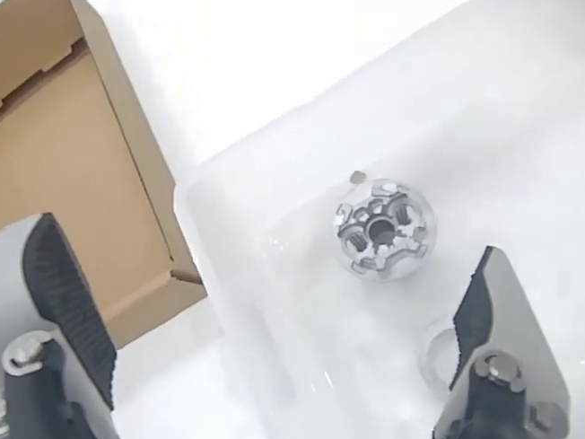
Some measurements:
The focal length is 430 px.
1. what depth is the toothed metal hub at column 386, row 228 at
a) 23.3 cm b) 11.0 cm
a) 23.3 cm
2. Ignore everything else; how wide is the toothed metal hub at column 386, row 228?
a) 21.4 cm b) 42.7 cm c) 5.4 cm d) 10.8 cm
c) 5.4 cm
